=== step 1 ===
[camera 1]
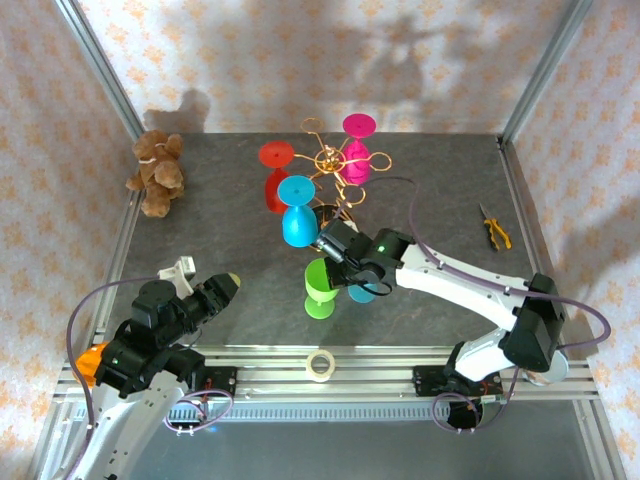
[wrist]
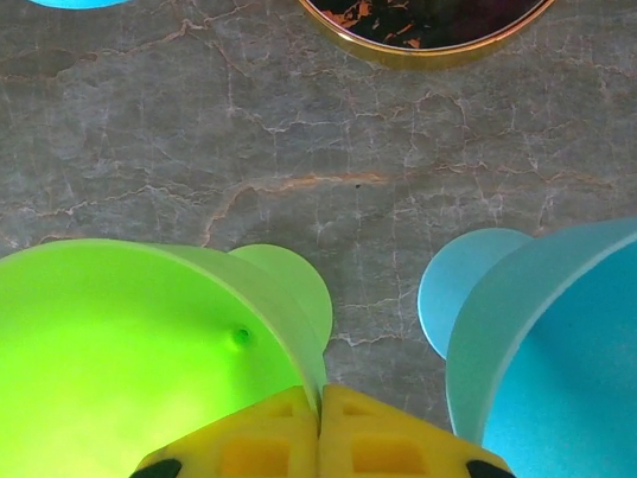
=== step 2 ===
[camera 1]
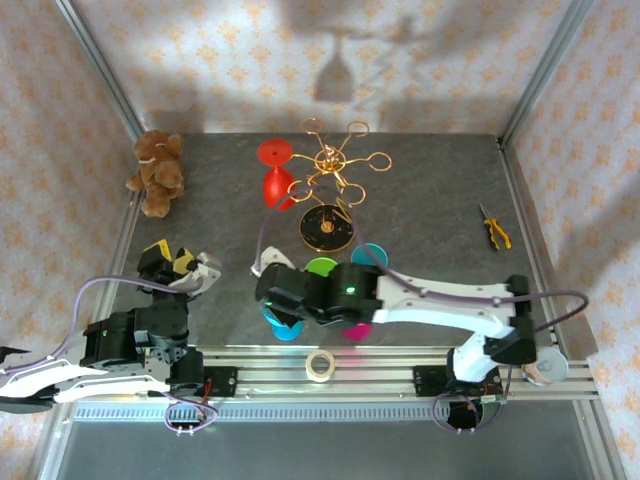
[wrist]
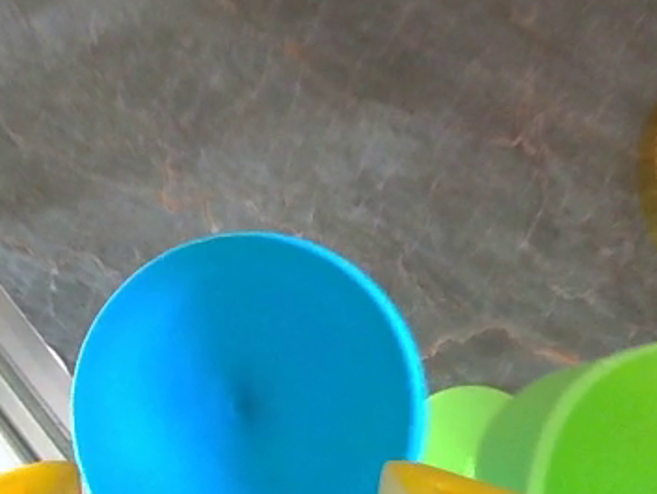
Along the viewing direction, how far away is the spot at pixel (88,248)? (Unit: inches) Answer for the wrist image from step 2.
It's 13 in away.
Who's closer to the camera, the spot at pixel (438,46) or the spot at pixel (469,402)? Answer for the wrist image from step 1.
The spot at pixel (469,402) is in front.
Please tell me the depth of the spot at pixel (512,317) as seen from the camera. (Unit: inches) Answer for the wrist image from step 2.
Estimated at 14 in.
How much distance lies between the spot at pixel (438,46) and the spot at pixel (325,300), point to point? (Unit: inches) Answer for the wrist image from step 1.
About 5 in, straight-line.
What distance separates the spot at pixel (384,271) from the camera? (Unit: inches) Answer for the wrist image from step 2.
14 in or so.
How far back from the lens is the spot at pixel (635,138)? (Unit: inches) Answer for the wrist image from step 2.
It's 15 in away.
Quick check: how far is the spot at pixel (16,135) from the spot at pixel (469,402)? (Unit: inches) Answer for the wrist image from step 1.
11 in or so.
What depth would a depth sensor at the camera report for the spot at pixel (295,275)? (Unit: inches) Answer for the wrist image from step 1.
Estimated at 10 in.
